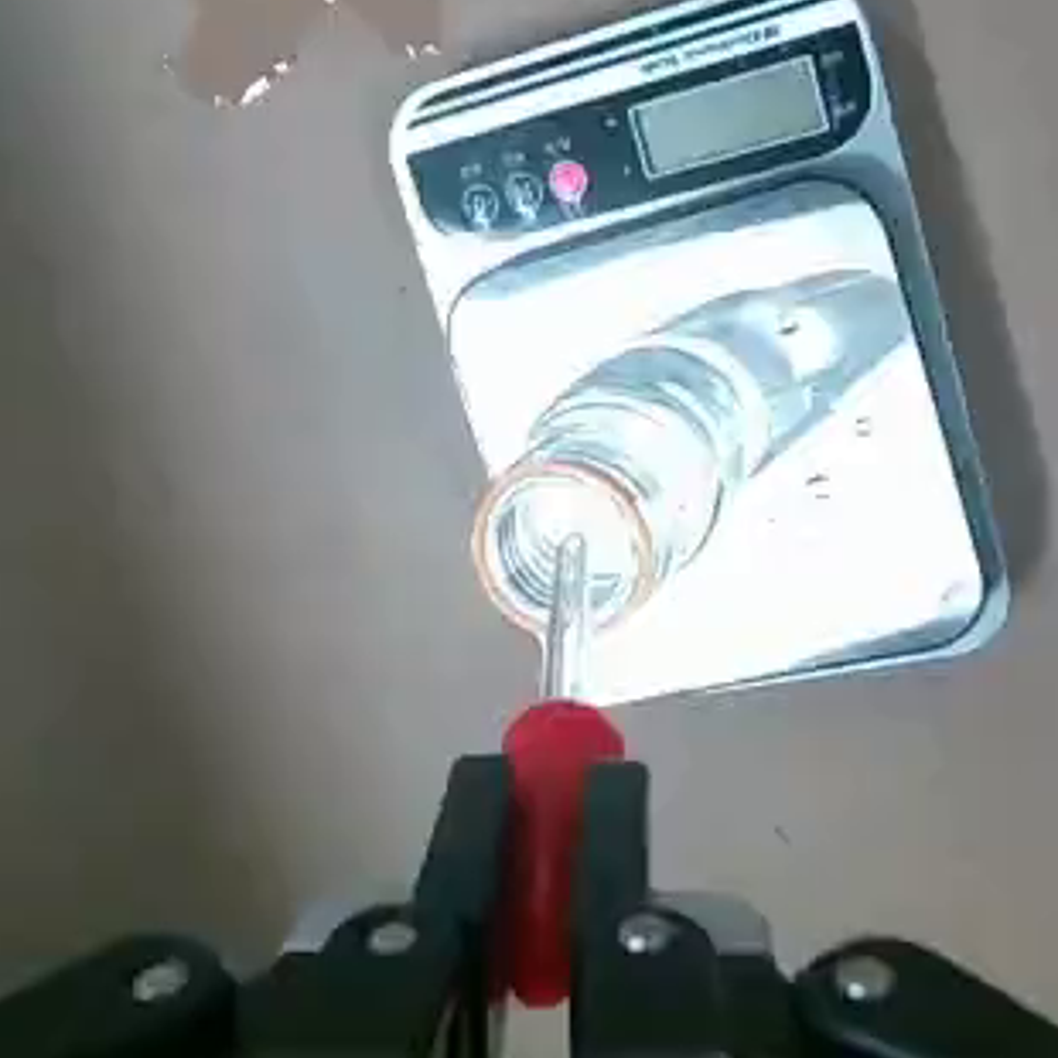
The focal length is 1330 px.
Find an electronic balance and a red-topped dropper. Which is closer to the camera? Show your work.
Electronic balance: at (711, 332), depth ≈ 37.6 cm
Red-topped dropper: at (558, 749), depth ≈ 15.1 cm
Depths: 15.1 < 37.6
Closer to the camera: red-topped dropper
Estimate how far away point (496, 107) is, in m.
0.393
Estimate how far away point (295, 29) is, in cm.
42.3
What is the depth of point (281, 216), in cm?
44.0
